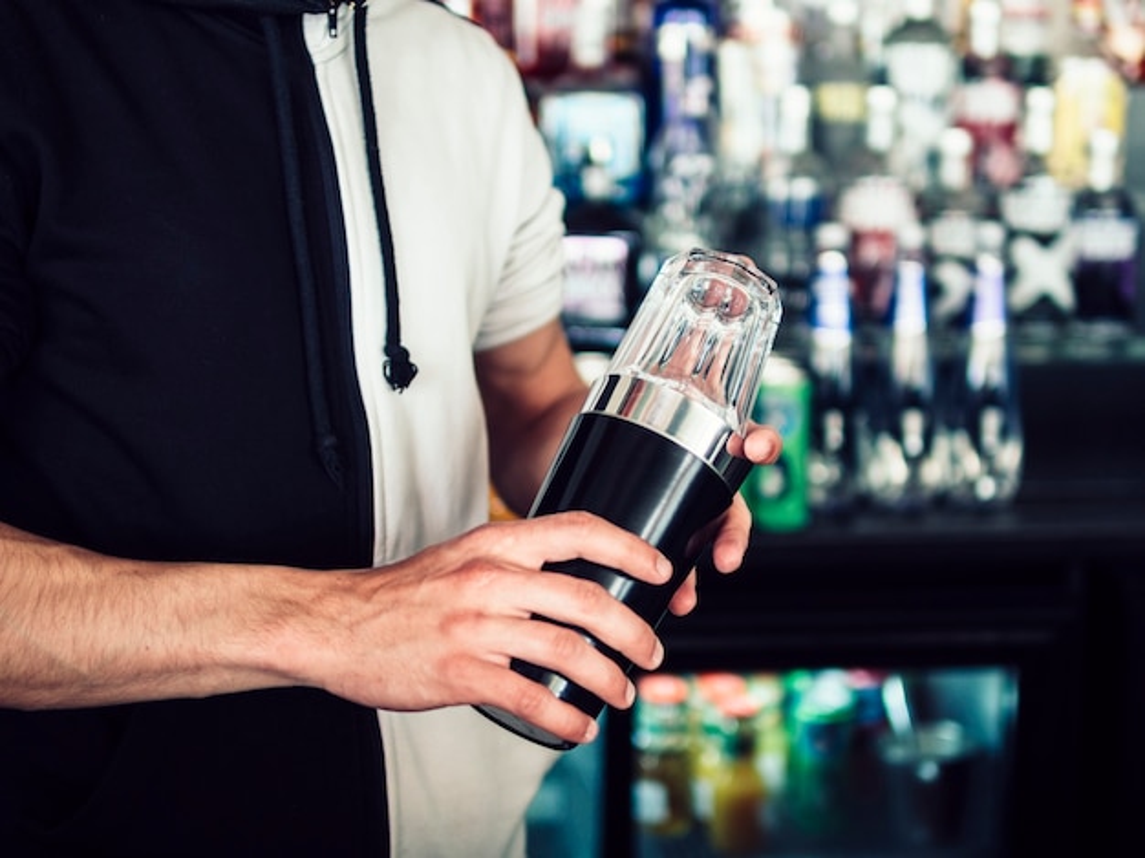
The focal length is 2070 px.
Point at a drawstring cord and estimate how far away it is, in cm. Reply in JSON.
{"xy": [302, 257], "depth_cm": 109.6}
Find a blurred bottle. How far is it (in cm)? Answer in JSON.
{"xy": [833, 381], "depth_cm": 201.2}
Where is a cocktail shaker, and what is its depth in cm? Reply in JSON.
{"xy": [663, 436], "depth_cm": 94.9}
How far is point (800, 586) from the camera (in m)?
1.943
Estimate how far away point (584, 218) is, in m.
2.056
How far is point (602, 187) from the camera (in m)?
2.094
